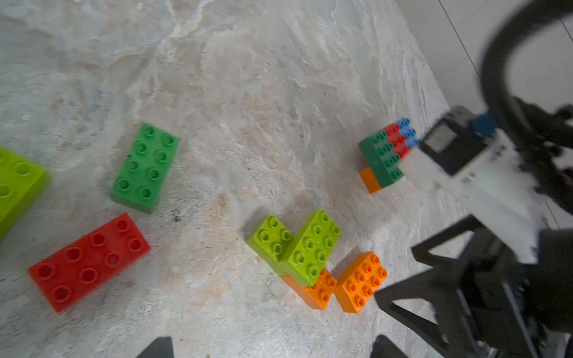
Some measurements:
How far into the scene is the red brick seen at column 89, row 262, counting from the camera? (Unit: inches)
6.1 inches.
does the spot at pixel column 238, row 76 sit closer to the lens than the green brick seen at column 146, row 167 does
No.
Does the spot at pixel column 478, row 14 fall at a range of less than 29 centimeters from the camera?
No.
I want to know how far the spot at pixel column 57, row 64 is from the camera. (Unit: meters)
0.204 meters.
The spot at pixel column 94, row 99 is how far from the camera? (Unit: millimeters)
210 millimeters.
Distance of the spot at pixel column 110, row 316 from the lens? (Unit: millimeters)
165 millimeters.
